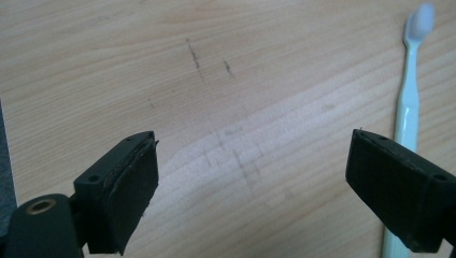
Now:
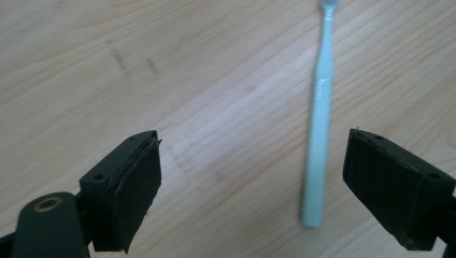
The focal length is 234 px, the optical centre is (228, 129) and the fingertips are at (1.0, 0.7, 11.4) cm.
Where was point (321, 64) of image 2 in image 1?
[405, 94]
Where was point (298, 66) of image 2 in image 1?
[380, 93]
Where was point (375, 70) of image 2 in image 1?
out of view
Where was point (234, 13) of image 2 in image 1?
[317, 34]
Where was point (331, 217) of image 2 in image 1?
out of view
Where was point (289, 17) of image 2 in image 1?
[372, 46]
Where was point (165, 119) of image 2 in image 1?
[235, 123]
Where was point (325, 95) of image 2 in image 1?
[411, 125]
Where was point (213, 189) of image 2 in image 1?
[280, 208]
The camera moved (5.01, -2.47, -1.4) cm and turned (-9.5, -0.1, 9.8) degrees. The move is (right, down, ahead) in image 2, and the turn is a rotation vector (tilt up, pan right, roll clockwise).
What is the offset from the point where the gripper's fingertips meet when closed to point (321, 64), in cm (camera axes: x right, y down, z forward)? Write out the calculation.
Same point in image 1: (405, 94)
Lens distortion: small
Without the rotation = (405, 94) rotated by (9.5, 0.1, -9.8) degrees = (402, 21)
Shift in x = 402 - 321 = 81 px
Pixels from centre = 402 - 228 = 174 px
Depth = (focal length * move right - pixels from centre * move ahead) / shift = (234 * 5.01 - 174 * (-1.4)) / 81 = (1172.34 - (-243.6)) / 81 = 1415.94 / 81 = 17.5 cm
Right of the camera = (x - centre x) * depth / focal length = (321 - 228) * 17.5 / 234 = 7.0 cm
Down from the camera = (y - centre y) * depth / focal length = (64 - 129) * 17.5 / 234 = -4.9 cm
From the fingertips = (right, down, depth) - fingertips = (7.0, -4.9, 17.5) - (1.0, 0.7, 11.4) = (6.0, -5.6, 6.1) cm
Between the fingers? no
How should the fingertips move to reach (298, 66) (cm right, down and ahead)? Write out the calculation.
Same point in image 1: (380, 93)
Lens distortion: small
Without the rotation = (380, 93) rotated by (9.5, 0.1, -9.8) degrees = (376, 25)
Shift in x = 376 - 298 = 78 px
Pixels from centre = 376 - 228 = 148 px
Depth = (focal length * move right - pixels from centre * move ahead) / shift = (234 * 5.01 - 148 * (-1.4)) / 78 = (1172.34 - (-207.2)) / 78 = 1379.54 / 78 = 17.7 cm
Right of the camera = (x - centre x) * depth / focal length = (298 - 228) * 17.7 / 234 = 5.3 cm
Down from the camera = (y - centre y) * depth / focal length = (66 - 129) * 17.7 / 234 = -4.8 cm
From the fingertips = (right, down, depth) - fingertips = (5.3, -4.8, 17.7) - (1.0, 0.7, 11.4) = (4.3, -5.5, 6.3) cm
Between the fingers? no
